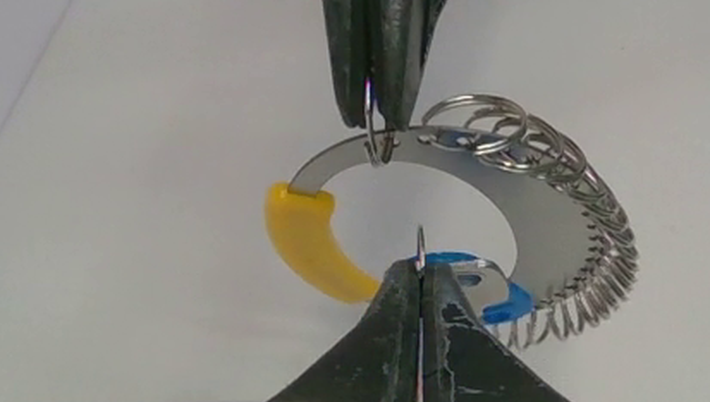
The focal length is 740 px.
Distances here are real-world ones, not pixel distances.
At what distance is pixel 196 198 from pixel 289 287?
0.390ft

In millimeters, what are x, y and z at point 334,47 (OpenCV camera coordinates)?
(-3, -28, 138)

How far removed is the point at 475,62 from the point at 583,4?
6.9 cm

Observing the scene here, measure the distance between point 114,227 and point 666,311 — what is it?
384 millimetres

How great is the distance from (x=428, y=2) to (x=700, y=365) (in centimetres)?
21.2

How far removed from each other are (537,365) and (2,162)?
1.723 ft

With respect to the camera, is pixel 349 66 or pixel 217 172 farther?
pixel 217 172

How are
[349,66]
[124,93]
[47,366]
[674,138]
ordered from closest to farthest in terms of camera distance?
[349,66]
[674,138]
[47,366]
[124,93]

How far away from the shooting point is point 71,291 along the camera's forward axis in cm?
53.5

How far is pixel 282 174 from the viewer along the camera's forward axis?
475mm

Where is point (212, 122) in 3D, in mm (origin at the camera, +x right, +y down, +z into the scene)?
(-100, -56, 539)

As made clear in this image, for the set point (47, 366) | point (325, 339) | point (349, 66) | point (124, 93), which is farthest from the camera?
point (124, 93)

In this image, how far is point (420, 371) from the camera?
93 mm

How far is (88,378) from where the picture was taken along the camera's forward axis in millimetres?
483

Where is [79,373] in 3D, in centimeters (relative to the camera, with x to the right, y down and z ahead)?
(-17.2, 10.9, 48.9)

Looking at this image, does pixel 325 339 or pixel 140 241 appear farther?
pixel 140 241

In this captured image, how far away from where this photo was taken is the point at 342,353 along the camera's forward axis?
0.098 m

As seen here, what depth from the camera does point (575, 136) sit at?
14.51 inches

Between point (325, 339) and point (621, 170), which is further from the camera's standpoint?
point (325, 339)

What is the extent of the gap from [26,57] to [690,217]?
24.37 inches

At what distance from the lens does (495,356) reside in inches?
3.73

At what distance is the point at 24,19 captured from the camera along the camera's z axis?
71.4 centimetres

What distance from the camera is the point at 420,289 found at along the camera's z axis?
0.127m
